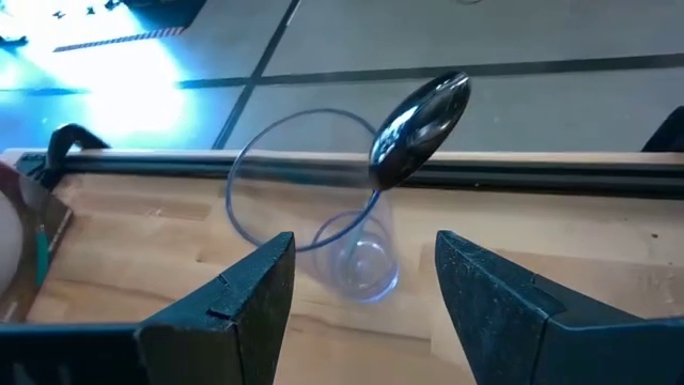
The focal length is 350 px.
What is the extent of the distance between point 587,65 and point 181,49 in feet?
8.001

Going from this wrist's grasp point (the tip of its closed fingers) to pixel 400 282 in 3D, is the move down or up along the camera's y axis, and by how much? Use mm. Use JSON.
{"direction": "down", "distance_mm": 56}

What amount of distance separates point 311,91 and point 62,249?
4.883 feet

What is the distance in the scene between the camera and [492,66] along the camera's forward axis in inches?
60.07

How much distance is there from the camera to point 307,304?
0.977ft

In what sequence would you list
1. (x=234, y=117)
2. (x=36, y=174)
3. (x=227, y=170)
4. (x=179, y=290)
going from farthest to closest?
(x=234, y=117) → (x=36, y=174) → (x=227, y=170) → (x=179, y=290)

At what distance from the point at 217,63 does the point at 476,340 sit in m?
2.425

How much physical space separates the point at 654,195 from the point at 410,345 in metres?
0.218

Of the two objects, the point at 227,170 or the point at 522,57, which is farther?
the point at 522,57

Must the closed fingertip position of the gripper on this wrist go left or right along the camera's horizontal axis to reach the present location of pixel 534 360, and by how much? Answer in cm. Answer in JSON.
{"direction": "right", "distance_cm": 2.4}

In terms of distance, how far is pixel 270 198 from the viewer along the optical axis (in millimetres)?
369

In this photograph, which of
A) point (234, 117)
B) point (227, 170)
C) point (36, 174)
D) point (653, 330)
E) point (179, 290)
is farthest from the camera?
point (234, 117)

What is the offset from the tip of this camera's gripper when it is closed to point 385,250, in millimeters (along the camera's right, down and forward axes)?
(21, 33, 194)

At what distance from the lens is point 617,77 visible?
132.2 centimetres

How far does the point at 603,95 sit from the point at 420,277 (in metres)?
1.423

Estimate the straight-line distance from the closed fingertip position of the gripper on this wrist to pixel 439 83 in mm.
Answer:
81

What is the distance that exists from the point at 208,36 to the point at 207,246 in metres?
2.491

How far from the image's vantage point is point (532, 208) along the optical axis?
286 mm

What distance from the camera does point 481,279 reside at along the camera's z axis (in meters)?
0.082

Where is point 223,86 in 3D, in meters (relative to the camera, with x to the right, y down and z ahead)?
(-0.734, -0.618, 2.039)

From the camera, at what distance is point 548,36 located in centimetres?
152.8

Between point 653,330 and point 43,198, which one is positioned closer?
point 653,330

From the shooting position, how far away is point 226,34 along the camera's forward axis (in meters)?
2.360

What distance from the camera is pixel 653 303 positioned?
0.758 ft

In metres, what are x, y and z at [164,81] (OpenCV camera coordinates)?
(-1.216, -0.720, 2.274)

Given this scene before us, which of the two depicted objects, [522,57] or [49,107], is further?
[49,107]

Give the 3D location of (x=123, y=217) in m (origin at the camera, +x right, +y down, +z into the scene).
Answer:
(-0.273, 0.031, 0.418)
